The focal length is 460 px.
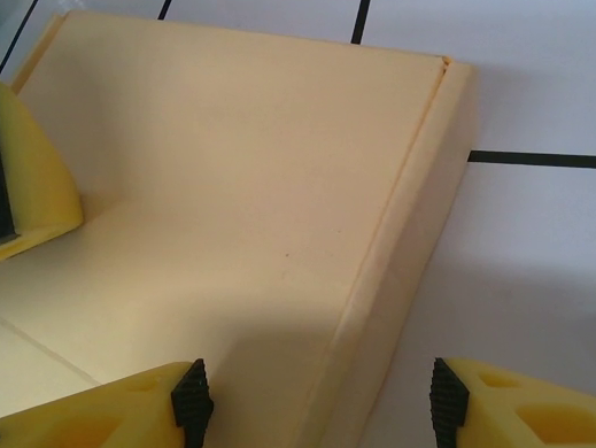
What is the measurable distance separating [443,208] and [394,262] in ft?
0.110

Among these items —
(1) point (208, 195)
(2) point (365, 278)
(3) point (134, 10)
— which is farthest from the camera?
(3) point (134, 10)

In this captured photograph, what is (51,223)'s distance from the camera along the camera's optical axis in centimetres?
10.3

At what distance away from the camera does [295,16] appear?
0.182 m

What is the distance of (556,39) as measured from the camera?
0.139 metres

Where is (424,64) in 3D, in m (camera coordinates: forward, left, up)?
(0.109, -0.031, 0.039)

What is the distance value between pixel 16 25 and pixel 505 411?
0.992 ft

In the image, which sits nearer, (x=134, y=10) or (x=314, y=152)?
(x=314, y=152)

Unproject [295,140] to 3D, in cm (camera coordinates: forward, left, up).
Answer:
(11.4, 0.1, 2.1)

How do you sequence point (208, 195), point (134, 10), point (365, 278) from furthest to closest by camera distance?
point (134, 10), point (208, 195), point (365, 278)

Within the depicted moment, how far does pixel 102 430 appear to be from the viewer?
0.236 feet

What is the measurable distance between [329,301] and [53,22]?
0.489ft

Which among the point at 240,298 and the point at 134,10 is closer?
the point at 240,298

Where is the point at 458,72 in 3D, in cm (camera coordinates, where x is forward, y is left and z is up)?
(10.7, -3.9, 3.6)

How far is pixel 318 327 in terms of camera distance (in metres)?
0.097

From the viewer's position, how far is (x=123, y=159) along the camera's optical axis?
0.134 metres

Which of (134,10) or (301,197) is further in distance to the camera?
(134,10)

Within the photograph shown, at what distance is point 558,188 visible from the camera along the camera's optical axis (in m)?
0.124

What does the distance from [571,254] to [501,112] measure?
1.89 inches

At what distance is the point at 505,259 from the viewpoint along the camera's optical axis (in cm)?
12.3

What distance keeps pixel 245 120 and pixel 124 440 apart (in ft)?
0.276

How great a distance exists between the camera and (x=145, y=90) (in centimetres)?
14.1

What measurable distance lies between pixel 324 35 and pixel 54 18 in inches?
3.96
